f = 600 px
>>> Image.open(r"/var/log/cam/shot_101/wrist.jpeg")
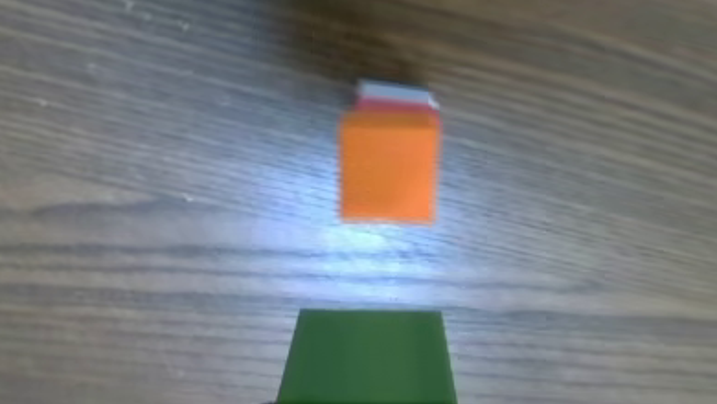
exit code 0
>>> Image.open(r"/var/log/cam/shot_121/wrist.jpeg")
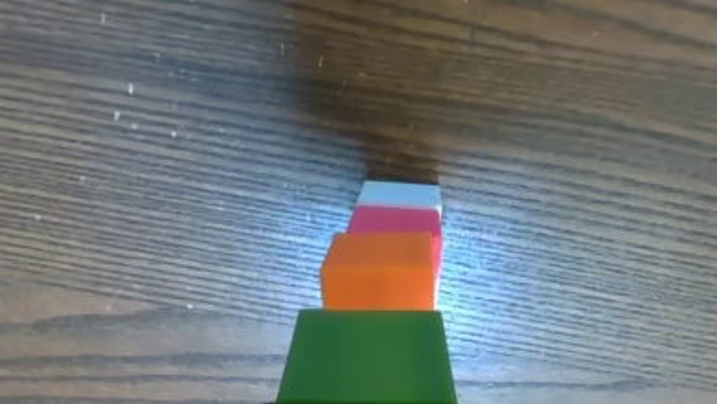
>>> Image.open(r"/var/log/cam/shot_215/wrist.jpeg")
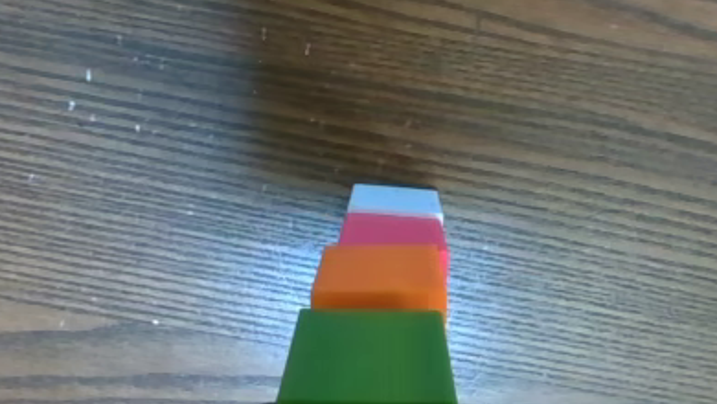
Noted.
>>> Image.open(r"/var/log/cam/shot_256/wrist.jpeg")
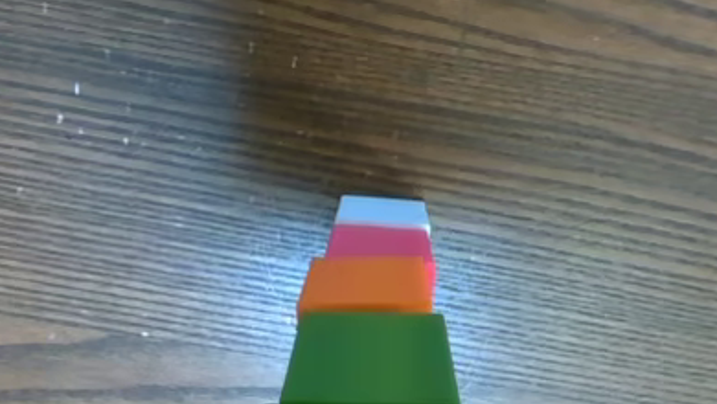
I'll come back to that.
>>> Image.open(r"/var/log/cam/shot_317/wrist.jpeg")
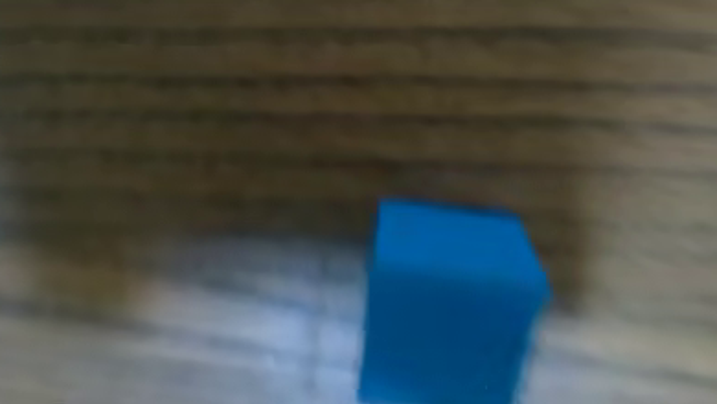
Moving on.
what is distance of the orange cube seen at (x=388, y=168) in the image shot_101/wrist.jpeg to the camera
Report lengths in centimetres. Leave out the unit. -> 15.8
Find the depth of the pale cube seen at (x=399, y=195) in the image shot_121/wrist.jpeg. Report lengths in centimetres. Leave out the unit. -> 19.2
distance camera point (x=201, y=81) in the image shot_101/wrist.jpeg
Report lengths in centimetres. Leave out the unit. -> 22.9
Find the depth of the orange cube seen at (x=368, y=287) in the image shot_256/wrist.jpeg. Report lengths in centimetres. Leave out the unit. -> 11.5
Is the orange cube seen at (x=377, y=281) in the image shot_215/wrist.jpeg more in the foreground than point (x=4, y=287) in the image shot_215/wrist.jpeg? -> Yes
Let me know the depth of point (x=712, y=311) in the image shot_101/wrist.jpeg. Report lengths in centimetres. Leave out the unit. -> 25.0
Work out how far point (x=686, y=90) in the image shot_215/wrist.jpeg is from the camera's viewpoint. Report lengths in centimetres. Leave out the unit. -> 17.4
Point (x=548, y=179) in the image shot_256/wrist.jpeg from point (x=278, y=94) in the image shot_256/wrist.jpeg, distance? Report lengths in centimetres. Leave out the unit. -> 8.5
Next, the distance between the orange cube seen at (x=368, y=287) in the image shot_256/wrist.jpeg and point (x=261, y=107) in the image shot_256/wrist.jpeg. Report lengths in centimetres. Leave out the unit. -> 8.5
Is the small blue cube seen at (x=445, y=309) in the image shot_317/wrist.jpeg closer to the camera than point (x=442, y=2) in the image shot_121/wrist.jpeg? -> Yes
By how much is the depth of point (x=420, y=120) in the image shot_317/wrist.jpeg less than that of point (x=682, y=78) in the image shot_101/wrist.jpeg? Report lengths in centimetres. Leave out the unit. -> 11.8
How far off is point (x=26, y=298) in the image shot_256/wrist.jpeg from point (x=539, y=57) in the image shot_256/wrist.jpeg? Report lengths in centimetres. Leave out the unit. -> 17.9
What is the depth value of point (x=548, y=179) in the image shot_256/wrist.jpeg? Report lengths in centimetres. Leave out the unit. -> 18.3
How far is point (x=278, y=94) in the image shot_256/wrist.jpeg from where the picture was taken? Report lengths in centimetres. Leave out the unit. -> 18.0
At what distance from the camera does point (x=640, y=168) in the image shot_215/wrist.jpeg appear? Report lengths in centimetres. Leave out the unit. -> 18.0
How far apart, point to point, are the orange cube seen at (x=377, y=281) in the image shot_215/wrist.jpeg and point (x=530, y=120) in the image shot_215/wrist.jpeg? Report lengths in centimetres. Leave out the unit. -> 8.7
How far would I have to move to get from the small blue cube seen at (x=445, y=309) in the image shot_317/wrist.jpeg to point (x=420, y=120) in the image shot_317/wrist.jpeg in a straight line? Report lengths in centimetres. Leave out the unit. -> 3.5
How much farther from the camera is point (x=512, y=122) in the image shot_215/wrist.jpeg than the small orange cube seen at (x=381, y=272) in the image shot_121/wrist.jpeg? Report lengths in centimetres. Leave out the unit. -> 4.2
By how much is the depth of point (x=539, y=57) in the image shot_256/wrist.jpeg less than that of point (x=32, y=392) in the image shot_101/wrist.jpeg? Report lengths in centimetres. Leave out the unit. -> 9.5
